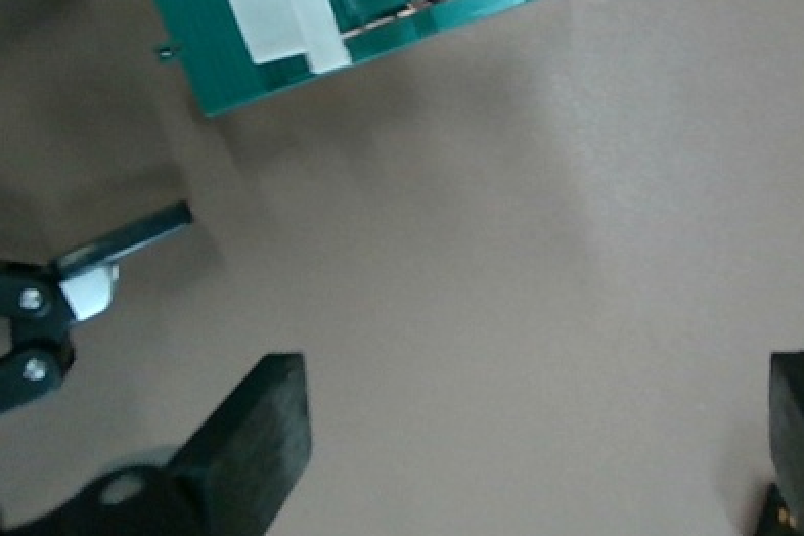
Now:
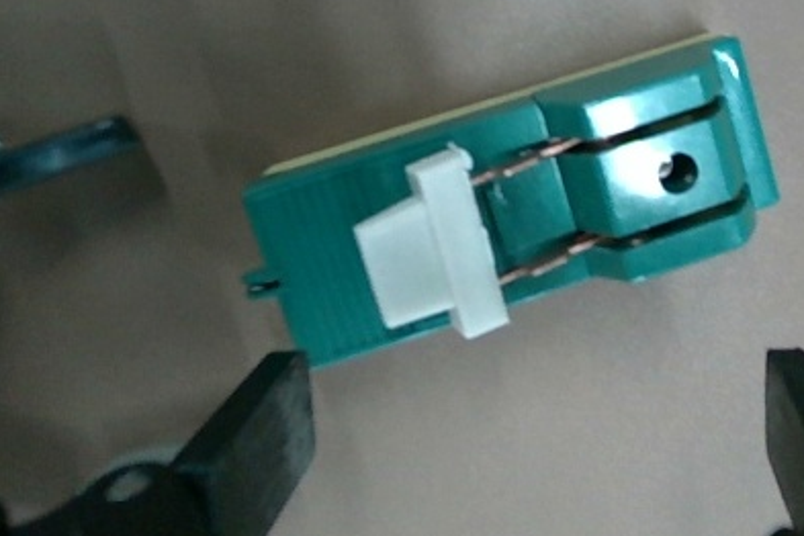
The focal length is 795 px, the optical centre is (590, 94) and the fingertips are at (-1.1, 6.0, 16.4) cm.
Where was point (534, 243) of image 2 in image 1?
[372, 10]
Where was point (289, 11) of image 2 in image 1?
out of view
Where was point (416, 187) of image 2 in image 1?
out of view
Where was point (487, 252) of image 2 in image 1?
[328, 8]
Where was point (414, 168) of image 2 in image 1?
out of view
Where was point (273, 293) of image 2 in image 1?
[176, 56]
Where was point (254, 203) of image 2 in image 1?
out of view
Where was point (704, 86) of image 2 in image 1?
out of view
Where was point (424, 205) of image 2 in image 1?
out of view
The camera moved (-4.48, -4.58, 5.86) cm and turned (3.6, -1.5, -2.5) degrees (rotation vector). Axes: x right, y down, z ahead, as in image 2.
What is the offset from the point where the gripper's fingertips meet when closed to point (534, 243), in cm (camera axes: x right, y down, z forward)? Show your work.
In image 1: (372, 10)
Lens distortion: small
With the camera's turn undone = (372, 10) rotated by (-3.6, 1.5, 2.5) degrees = (398, 52)
Disparity in y = 52 - 243 = -191 px
Pixels from centre = 52 - 94 = -42 px
Depth = (focal length * move down - pixels from centre * move ahead) / disparity = (795 * (-4.58) - (-42) * 5.86) / (-191) = (-3641.1 - (-246.12)) / (-191) = -3394.98 / (-191) = 17.8 cm
Right of the camera = (x - centre x) * depth / focal length = (534 - 590) * 17.8 / 795 = -1.3 cm
Down from the camera = (y - centre y) * depth / focal length = (243 - 94) * 17.8 / 795 = 3.3 cm
Offset = (right, down, depth) - fingertips = (-1.3, 3.3, 17.8) - (-1.1, 6.0, 16.4) = (-0.2, -2.7, 1.4) cm
Between the fingers? no
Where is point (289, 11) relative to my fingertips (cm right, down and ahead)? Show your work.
In image 1: out of view, so can't triangulate
Depth by eye: about 19.4 cm
Right of the camera = (x - centre x) * depth / focal length = (289 - 590) * 19.4 / 795 = -7.3 cm
Down from the camera = (y - centre y) * depth / focal length = (11 - 94) * 19.4 / 795 = -2.0 cm
Offset = (right, down, depth) - fingertips = (-7.3, -2.0, 19.4) - (-1.1, 6.0, 16.4) = (-6.2, -8.0, 3.0) cm
Between the fingers? no
